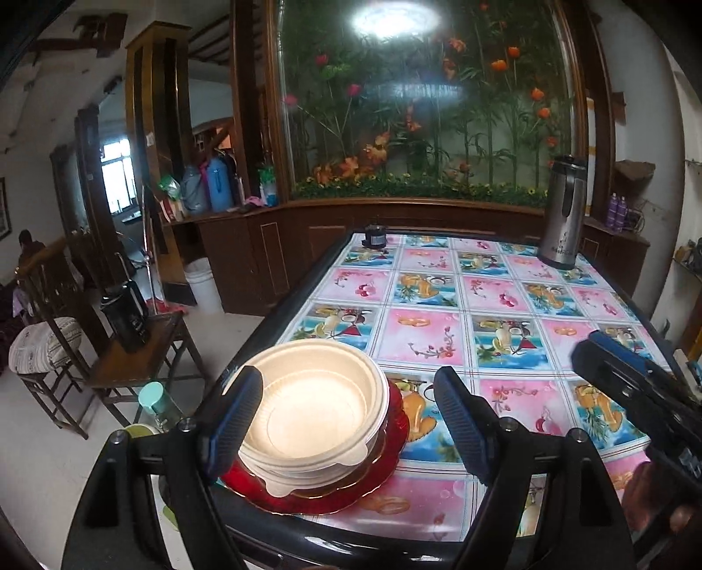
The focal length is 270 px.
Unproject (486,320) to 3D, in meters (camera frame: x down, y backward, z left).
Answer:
(0.040, -0.421, -0.237)

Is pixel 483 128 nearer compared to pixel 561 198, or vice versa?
pixel 561 198

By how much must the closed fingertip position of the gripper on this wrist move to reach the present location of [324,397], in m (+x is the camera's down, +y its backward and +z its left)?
(0.065, -0.124, 0.023)

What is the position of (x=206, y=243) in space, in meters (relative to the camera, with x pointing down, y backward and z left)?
(-0.357, -1.604, 0.940)

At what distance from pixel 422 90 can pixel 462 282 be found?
1185mm

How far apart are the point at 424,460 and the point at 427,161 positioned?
56.67 inches

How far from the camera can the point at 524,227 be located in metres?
1.236

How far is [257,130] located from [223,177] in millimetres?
372

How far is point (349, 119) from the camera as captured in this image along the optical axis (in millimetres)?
1246

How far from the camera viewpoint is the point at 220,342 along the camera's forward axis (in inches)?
61.71

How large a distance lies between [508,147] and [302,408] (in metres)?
1.591

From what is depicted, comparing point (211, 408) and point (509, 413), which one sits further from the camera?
point (509, 413)

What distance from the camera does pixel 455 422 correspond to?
0.085 meters

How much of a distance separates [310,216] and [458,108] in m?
1.057

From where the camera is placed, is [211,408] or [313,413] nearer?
[211,408]

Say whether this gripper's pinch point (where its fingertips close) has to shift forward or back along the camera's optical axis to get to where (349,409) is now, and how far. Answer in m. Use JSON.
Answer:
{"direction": "forward", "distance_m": 0.110}

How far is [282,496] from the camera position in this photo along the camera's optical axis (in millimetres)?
170

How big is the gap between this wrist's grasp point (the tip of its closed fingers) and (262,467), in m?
0.119

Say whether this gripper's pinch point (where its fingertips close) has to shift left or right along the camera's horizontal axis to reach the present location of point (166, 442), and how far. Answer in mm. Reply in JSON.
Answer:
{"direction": "left", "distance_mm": 55}

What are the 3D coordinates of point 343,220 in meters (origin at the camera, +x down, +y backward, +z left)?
(-0.436, -1.493, 0.027)

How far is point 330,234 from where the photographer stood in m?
1.555

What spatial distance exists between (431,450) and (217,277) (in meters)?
1.817

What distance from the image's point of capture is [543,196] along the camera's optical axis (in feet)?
3.856

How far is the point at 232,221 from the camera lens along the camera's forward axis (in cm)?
147.5

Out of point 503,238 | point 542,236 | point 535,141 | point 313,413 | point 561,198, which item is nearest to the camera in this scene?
point 313,413

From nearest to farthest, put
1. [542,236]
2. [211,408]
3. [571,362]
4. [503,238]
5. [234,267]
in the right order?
[211,408], [571,362], [542,236], [503,238], [234,267]

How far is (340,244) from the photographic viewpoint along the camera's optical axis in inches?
30.48
